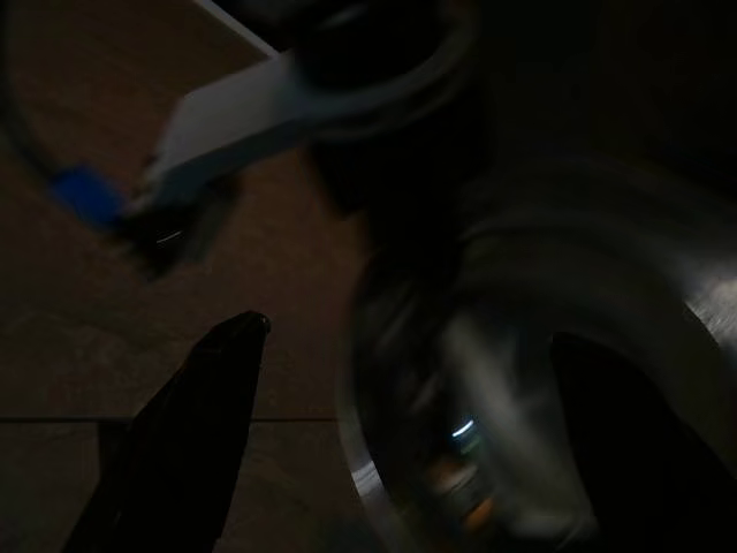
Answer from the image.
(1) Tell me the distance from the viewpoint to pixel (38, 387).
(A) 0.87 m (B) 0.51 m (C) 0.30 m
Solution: C
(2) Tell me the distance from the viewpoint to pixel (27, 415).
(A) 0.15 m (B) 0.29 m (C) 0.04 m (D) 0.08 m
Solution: B
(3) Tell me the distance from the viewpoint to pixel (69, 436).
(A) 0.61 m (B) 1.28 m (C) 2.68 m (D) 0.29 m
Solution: D
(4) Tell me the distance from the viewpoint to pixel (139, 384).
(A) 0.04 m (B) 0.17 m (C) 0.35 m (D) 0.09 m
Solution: C
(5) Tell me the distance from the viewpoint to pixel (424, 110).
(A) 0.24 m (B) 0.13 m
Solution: B
